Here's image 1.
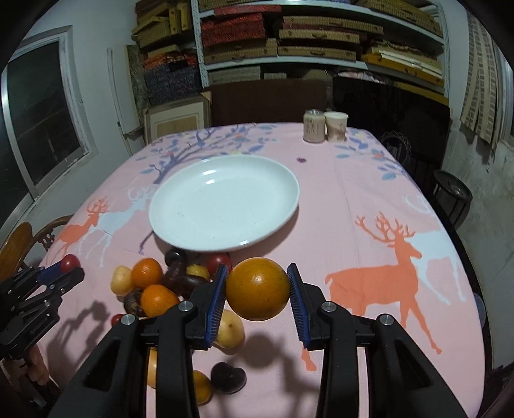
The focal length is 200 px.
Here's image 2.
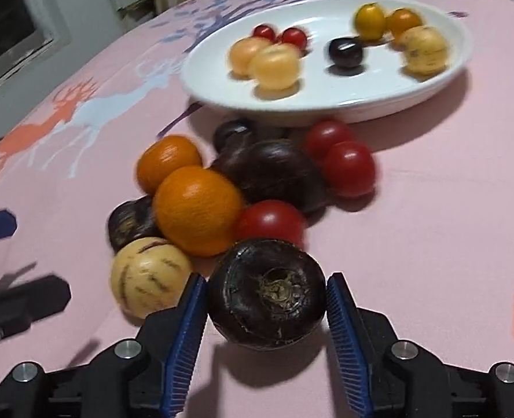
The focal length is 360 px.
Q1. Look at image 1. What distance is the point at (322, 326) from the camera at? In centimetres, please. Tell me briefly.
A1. The point at (322, 326) is at a depth of 6.5 cm.

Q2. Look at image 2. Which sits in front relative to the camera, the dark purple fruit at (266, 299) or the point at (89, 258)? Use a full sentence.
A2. For the dark purple fruit at (266, 299) versus the point at (89, 258), closer to the camera is the dark purple fruit at (266, 299).

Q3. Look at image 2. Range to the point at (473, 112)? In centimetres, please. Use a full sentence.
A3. From where the picture was taken, the point at (473, 112) is about 21.5 cm away.

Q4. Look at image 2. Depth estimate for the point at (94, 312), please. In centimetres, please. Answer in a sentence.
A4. The camera's distance to the point at (94, 312) comes out to 17.9 cm.

